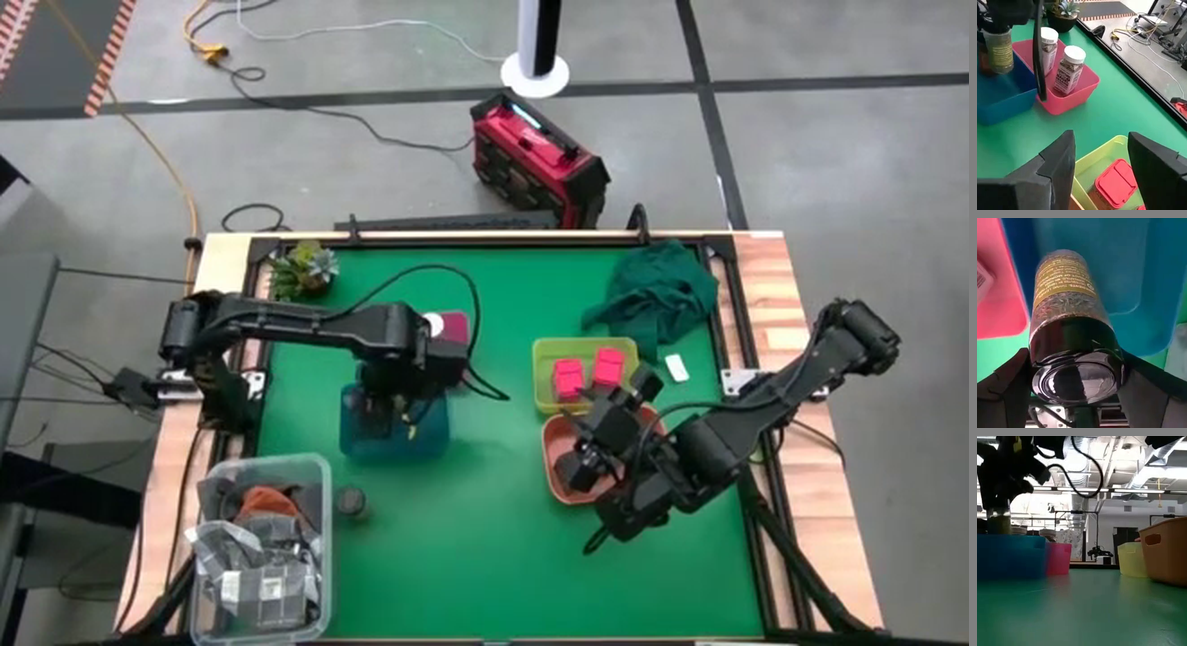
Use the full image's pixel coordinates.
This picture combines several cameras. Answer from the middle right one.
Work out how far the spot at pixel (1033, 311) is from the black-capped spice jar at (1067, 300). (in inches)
0.9 in
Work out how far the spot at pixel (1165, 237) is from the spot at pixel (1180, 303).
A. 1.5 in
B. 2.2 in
B.
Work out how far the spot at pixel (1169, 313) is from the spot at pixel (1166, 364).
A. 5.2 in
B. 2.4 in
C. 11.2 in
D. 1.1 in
A.
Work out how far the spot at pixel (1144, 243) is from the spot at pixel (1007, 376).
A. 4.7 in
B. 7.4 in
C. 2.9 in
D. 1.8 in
B.
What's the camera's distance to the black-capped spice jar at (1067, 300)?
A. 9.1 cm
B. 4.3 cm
A.
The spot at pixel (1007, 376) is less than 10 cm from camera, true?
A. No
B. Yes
B.
